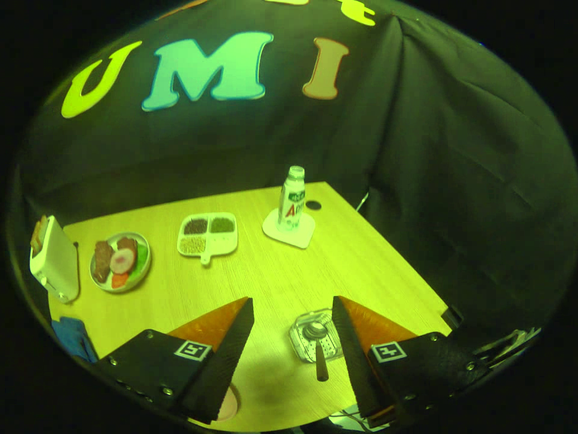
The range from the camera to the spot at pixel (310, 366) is 24.6 cm.
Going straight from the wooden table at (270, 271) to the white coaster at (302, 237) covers 15.2 cm.
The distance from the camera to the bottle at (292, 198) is 48.3 cm.
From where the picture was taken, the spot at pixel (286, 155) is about 66.6 cm away.
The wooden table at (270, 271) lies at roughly 42.5 cm from the camera.
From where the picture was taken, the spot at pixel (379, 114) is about 68.1 cm away.
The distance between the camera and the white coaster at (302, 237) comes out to 52.9 cm.
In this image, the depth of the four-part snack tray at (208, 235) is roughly 47.0 cm.
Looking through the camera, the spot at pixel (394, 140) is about 70.6 cm away.
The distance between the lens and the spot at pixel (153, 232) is 45.6 cm.
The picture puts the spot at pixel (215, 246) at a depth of 44.6 cm.
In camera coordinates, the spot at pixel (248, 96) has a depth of 46.3 cm.
